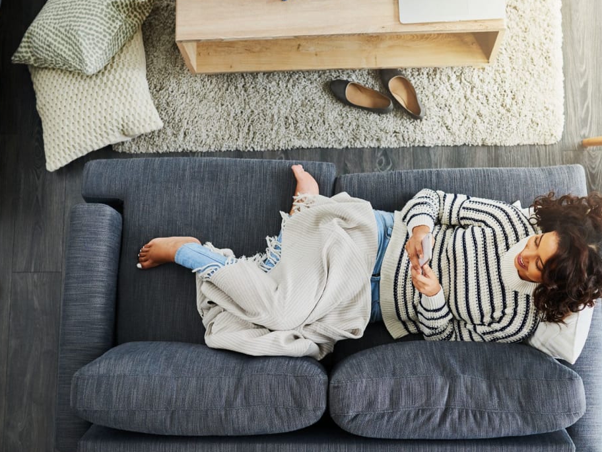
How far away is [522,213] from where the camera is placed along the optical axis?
1.53m

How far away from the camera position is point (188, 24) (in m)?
1.82

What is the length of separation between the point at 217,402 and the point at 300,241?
1.68 feet

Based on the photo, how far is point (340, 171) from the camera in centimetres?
215

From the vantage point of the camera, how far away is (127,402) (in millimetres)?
1371

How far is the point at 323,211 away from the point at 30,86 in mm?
1465

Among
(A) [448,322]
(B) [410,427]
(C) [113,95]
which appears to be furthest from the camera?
(C) [113,95]

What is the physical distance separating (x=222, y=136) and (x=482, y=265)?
116 cm

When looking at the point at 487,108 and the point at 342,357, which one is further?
the point at 487,108

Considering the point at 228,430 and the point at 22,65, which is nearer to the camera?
the point at 228,430

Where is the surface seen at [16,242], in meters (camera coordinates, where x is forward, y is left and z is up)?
(2.21, 1.11, -0.06)

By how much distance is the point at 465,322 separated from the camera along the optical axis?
61.0 inches

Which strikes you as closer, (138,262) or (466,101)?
(138,262)

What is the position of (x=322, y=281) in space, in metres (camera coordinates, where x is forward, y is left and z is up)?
(1.54, -0.06, -0.16)

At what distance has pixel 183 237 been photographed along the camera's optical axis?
169 centimetres

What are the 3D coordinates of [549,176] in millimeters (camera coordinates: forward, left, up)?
(1628, -748, 150)

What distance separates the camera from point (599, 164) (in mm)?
2091

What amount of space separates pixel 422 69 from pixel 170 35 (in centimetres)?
103

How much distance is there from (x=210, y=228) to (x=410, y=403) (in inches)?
31.7

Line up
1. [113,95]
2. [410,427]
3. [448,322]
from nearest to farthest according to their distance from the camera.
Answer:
[410,427] < [448,322] < [113,95]

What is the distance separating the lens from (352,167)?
2155 millimetres

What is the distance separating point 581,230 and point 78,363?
1.41m

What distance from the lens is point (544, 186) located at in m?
1.62
